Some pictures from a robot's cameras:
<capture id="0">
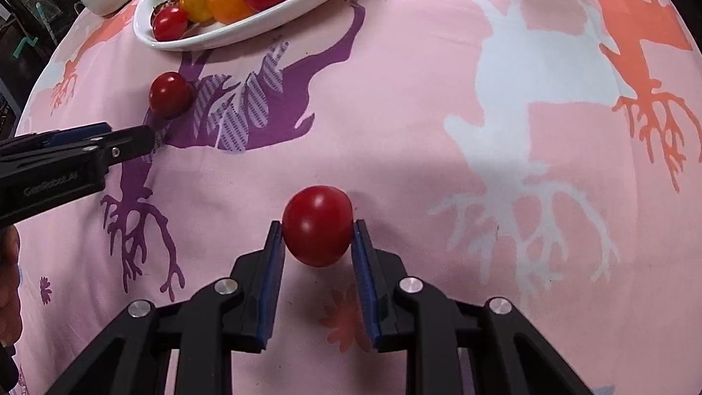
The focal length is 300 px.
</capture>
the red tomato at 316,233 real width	0.028 m
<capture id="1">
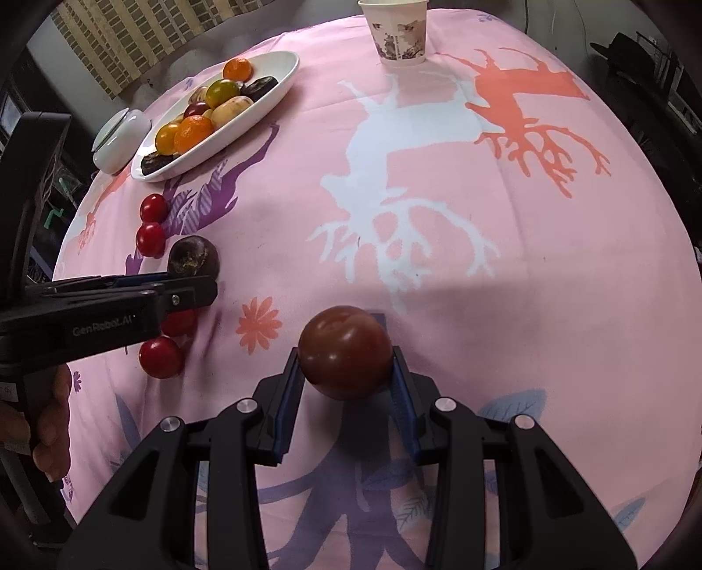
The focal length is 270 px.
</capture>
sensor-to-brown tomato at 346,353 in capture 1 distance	0.096 m
